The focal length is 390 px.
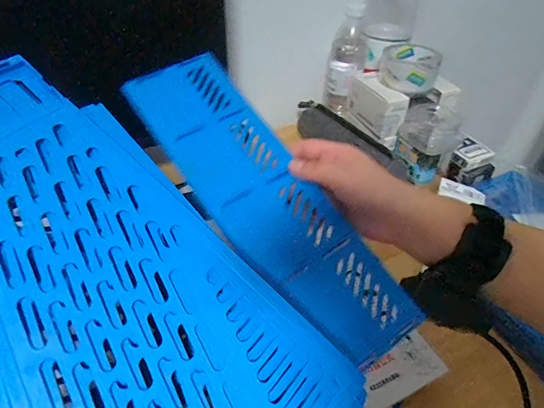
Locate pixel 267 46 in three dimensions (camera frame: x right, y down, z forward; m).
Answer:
(-0.010, -0.370, 0.915)

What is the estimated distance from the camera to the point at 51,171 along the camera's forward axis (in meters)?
0.23

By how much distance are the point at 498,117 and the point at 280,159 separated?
4.481ft

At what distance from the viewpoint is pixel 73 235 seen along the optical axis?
21.7cm

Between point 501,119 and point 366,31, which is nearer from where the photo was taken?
point 366,31

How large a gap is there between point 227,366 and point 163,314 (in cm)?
4.5

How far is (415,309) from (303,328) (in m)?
0.12

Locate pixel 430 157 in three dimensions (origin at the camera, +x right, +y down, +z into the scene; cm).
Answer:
(22.9, -6.7, 56.4)

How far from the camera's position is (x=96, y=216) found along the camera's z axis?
0.23 meters

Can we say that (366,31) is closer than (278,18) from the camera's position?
Yes

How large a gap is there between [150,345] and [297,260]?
0.454 ft

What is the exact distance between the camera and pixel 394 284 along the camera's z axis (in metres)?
0.30

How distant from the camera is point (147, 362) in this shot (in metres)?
0.20

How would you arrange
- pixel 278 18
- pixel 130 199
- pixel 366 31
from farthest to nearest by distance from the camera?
pixel 278 18
pixel 366 31
pixel 130 199

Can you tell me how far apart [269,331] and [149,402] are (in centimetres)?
7.1

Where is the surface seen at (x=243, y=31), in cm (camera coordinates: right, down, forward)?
(-6.7, -40.0, 90.4)

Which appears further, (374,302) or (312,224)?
(312,224)

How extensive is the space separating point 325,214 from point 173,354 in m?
0.17

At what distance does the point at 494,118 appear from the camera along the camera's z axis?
56.22 inches

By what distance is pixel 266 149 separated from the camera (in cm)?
35.3

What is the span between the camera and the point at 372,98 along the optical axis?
1.984ft

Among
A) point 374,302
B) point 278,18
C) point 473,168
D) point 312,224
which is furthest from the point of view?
point 278,18

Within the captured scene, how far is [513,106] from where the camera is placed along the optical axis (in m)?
1.34
